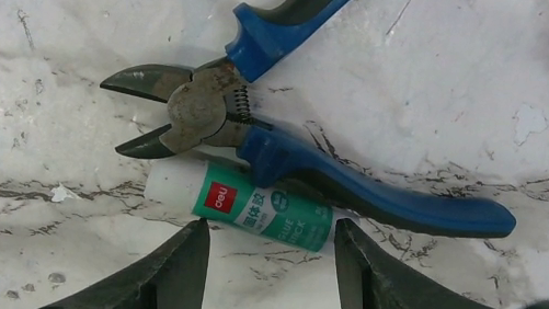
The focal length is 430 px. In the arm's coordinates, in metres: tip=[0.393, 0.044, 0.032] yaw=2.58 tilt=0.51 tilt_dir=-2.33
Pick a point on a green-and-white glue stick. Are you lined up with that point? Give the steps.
Green-and-white glue stick: at (207, 190)
Going straight down, the gripper lands at: (270, 228)
Gap right in the picture: about -0.020 m
Gap up in the picture: about 0.016 m
Picture right, in the arm's axes = (cos(yaw), sin(yaw)) = (cos(2.58), sin(2.58)) = (-0.846, 0.533)
Picture up, in the arm's axes = (-sin(yaw), cos(yaw)) = (-0.533, -0.846)
Move = gap right * picture right + gap up * picture up = -0.020 * (-0.846, 0.533) + 0.016 * (-0.533, -0.846) = (0.008, -0.024) m
Goal = tip + move = (0.393, 0.044) + (0.008, -0.024) = (0.401, 0.020) m
Distance to move = sqrt(0.008^2 + (-0.024)^2) = 0.025 m
Lined up (within 0.02 m)? 0.025 >= 0.02, so no
